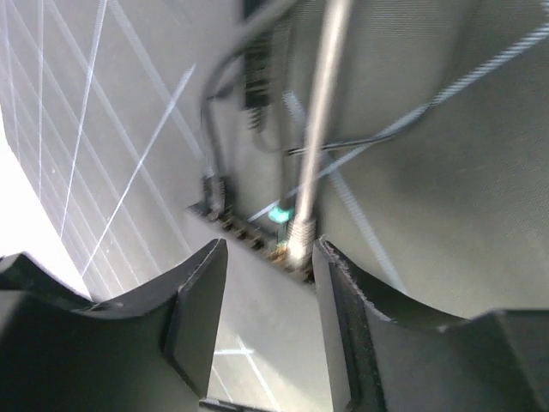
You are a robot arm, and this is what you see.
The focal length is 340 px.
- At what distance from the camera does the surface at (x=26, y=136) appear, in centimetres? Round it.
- About 67 centimetres.
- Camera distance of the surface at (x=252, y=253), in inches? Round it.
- About 9 inches.
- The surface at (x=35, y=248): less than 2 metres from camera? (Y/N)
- Y.
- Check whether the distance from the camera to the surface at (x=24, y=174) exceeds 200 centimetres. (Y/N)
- N.
